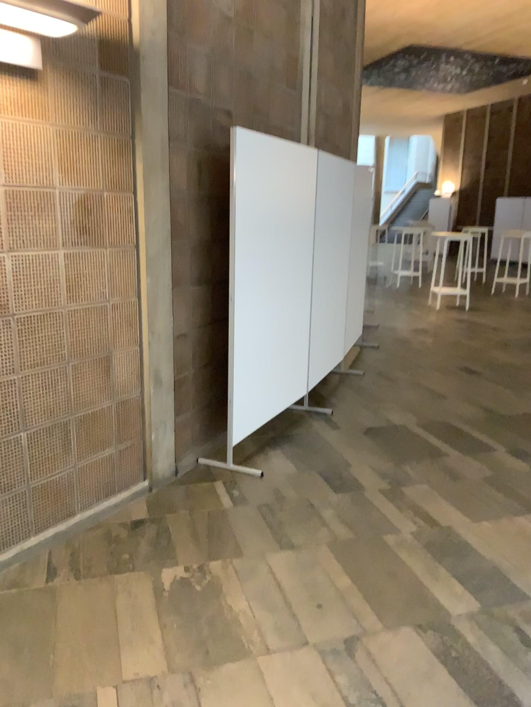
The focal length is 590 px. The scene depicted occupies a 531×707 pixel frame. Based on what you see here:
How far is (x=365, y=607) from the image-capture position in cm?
231

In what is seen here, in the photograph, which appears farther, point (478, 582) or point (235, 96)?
point (235, 96)

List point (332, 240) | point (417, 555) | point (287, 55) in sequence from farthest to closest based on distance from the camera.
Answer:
point (332, 240) > point (287, 55) > point (417, 555)

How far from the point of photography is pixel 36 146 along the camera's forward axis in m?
2.37

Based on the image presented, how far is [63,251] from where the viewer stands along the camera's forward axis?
8.37ft

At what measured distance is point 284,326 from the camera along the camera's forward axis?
4113mm

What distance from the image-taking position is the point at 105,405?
114 inches

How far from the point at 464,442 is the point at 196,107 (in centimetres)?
272

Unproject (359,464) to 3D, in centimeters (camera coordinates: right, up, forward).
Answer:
(58, -70, 366)

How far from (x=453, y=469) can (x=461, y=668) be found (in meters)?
1.68

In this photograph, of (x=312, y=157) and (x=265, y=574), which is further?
(x=312, y=157)

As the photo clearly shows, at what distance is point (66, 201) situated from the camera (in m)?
2.53

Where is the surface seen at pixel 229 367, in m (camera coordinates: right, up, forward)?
(-0.22, -0.09, 3.47)

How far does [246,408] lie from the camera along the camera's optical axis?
3635mm

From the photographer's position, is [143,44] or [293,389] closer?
[143,44]

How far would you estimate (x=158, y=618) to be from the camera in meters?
2.23

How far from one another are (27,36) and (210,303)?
5.62ft

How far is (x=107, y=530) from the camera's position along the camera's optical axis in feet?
9.34

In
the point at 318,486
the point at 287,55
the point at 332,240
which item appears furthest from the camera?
the point at 332,240

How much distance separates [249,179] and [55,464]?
178 cm

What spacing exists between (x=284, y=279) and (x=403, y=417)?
4.68 feet

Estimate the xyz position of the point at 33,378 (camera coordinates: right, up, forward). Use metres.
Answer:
(-0.99, -0.11, 2.51)

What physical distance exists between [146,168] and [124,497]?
1675mm
